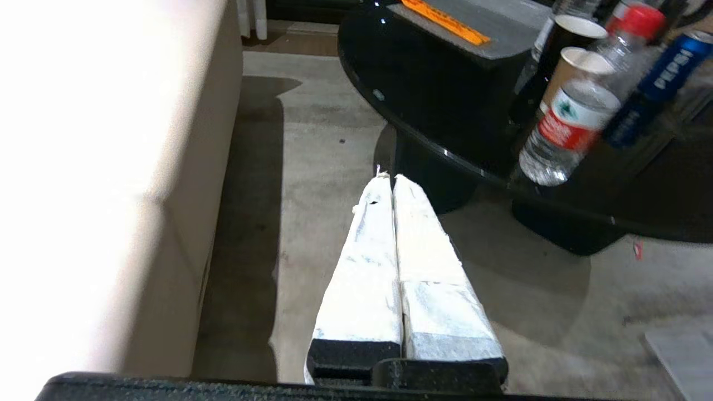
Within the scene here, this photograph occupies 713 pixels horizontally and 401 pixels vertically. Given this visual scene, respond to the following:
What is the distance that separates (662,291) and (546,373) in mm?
453

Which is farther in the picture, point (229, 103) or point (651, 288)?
point (651, 288)

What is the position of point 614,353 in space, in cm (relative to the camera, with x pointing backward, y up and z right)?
(-79.1, -32.6, 57.2)

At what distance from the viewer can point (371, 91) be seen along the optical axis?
1.900 ft

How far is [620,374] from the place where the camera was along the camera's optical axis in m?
0.760

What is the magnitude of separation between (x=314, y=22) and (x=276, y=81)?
0.602m

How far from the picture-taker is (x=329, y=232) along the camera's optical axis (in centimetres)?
91.5

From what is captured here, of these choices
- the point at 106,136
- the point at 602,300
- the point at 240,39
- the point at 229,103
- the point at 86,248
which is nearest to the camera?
the point at 86,248

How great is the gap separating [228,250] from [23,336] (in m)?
0.565

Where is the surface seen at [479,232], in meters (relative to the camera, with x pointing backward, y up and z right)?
(-0.978, -0.070, 0.334)

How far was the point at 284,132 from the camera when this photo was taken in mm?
1156

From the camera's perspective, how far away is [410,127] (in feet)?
1.718

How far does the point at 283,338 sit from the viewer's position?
0.728m

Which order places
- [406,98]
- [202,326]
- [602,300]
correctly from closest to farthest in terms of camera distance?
[406,98] → [202,326] → [602,300]

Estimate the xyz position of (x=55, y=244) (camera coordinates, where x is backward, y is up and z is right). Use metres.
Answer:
(-0.339, -0.035, -0.284)

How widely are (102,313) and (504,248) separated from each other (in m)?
0.889

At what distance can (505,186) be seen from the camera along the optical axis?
467mm

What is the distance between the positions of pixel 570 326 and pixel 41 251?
37.56 inches

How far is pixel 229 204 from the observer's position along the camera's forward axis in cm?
93.5

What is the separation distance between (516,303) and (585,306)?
0.584 feet

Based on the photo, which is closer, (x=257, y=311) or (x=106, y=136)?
(x=106, y=136)

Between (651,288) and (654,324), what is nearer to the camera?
(654,324)

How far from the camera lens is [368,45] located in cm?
69.5
